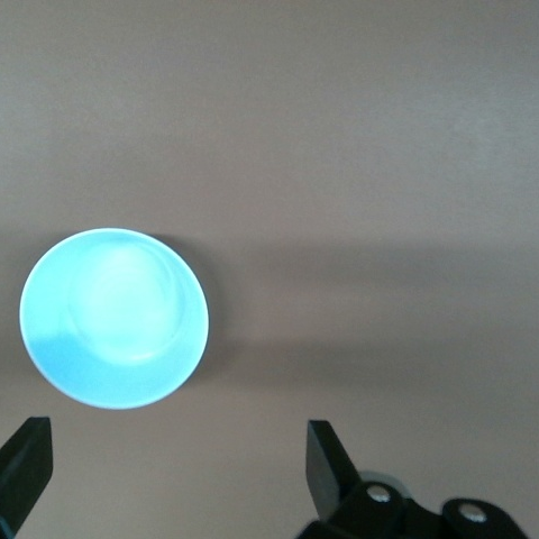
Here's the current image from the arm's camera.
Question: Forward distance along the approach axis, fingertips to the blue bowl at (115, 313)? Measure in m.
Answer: 0.155 meters

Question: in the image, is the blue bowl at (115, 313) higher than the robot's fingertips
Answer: yes

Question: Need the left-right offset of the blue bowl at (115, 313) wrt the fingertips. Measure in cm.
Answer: left 5.8 centimeters

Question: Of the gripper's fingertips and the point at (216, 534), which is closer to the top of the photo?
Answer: the gripper's fingertips

